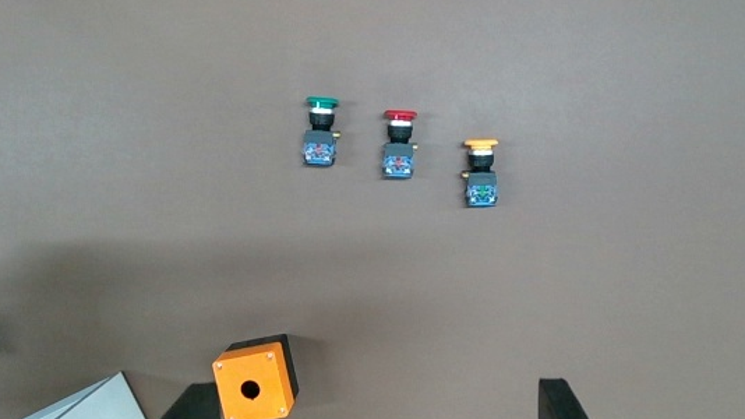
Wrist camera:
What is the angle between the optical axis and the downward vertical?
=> 8 degrees.
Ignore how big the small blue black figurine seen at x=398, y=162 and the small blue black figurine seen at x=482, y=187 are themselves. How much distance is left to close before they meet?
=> 6 cm.
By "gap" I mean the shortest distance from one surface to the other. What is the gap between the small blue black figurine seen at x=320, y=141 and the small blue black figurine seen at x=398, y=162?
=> 5 cm.
